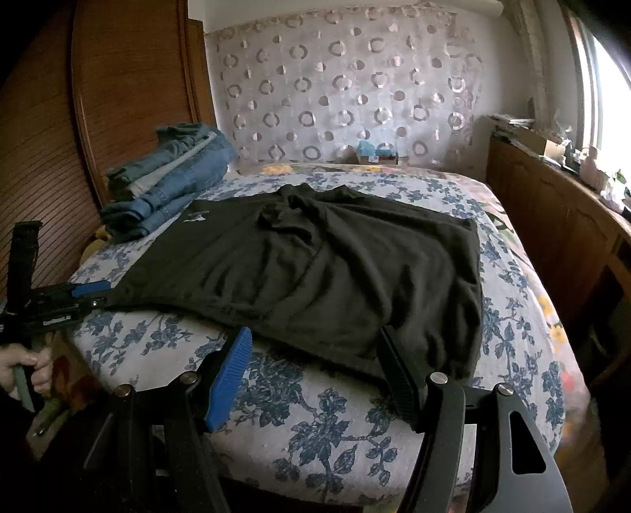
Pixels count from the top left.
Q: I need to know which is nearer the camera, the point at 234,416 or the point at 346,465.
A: The point at 346,465.
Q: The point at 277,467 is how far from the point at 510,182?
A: 1.888 metres.
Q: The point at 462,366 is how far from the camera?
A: 0.139 metres.
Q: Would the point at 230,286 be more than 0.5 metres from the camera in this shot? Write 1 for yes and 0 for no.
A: 0
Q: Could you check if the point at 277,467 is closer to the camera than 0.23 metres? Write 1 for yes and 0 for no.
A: 1
